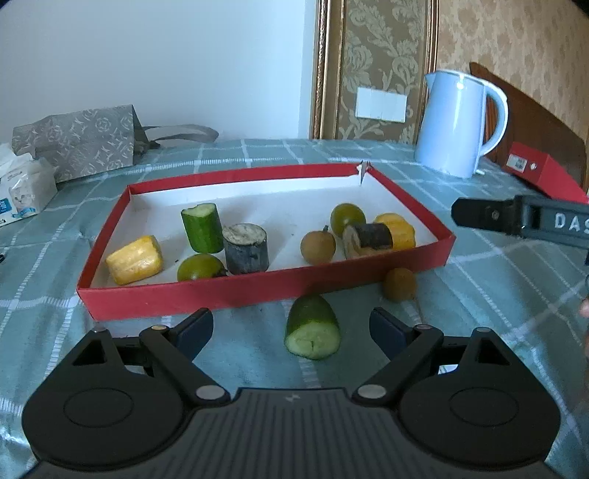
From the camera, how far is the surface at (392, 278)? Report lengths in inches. 7.8 in.
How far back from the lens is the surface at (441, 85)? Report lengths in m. 0.450 m.
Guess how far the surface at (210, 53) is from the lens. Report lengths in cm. 58.7 cm.
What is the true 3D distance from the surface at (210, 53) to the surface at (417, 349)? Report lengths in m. 0.794 m.
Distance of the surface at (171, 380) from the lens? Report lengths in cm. 6.7 cm.
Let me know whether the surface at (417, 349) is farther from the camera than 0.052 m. Yep.
